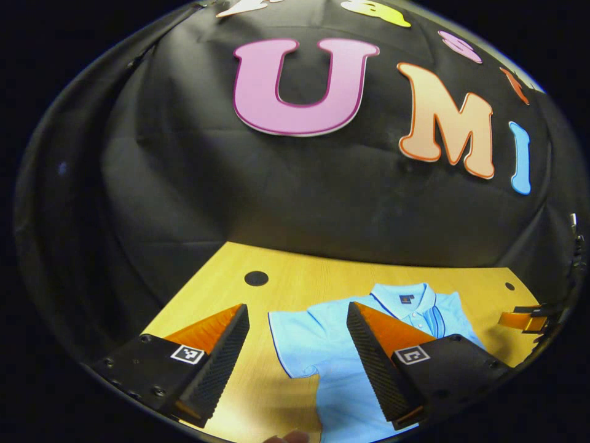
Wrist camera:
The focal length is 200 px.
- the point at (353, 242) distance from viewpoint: 47 cm
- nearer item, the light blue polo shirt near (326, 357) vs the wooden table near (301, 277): the light blue polo shirt
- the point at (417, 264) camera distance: 48 cm
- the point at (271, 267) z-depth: 45 cm
